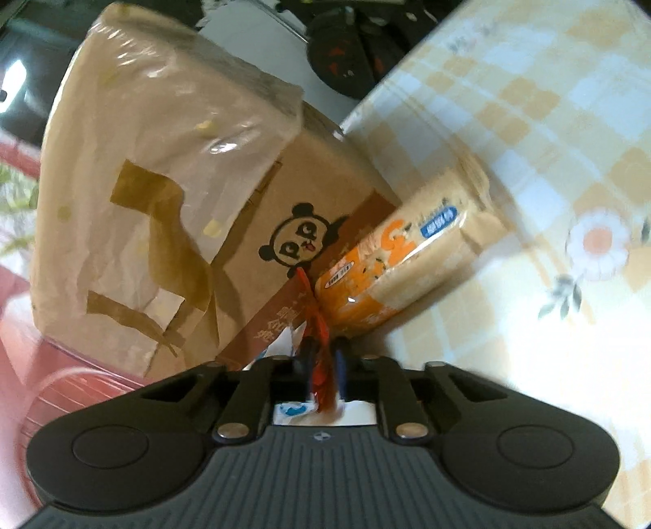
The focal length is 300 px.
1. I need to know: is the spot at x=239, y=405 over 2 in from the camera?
Yes.
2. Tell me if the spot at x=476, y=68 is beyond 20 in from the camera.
No.
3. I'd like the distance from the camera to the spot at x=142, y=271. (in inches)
Maybe 6.8 in.
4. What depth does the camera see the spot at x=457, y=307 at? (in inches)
The camera is 5.1 in from the spot at x=457, y=307.
